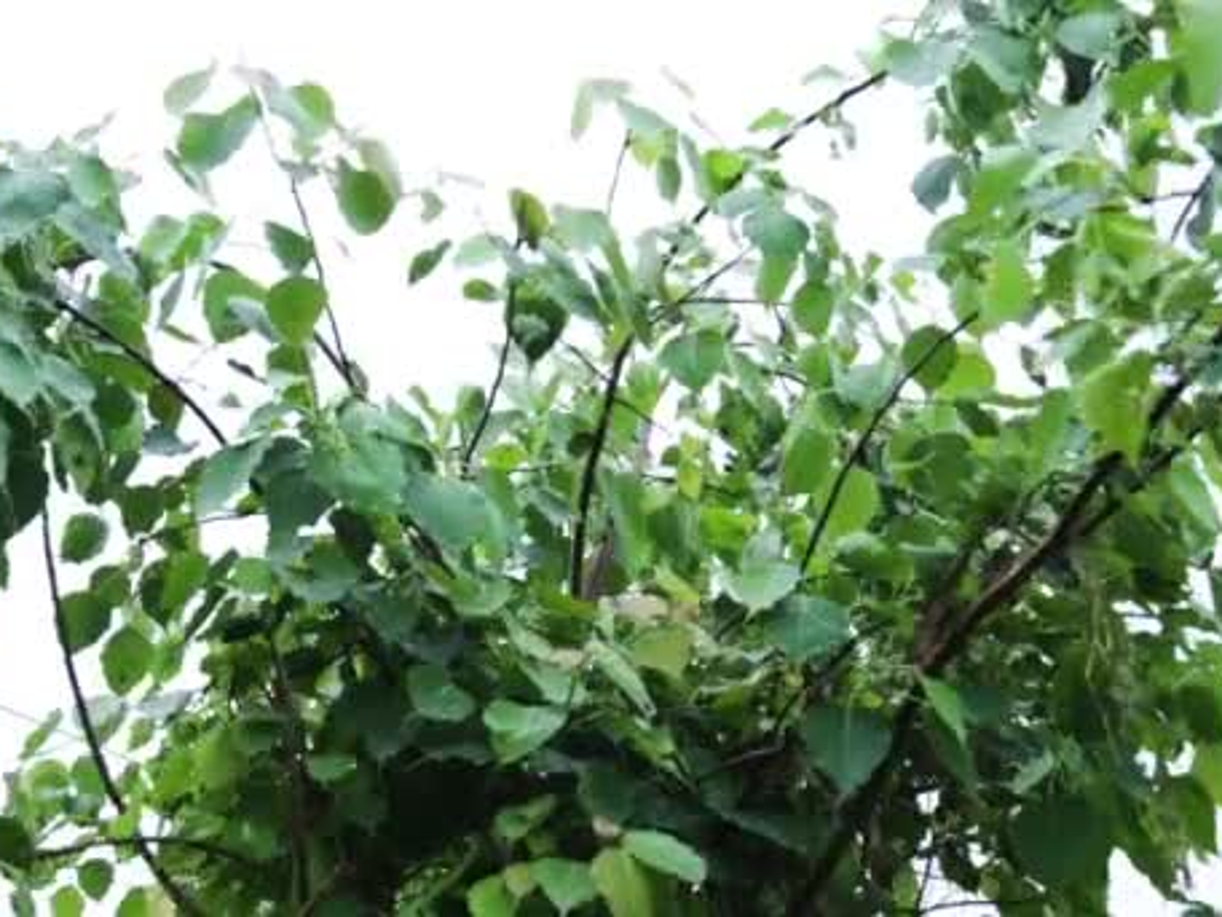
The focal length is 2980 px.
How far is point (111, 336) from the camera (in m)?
2.670
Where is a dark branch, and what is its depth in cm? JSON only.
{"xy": [872, 430], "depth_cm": 273.7}
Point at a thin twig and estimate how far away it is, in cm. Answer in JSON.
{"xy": [692, 293], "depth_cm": 291.2}
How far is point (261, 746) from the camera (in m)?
2.784
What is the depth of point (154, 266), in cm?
271.7
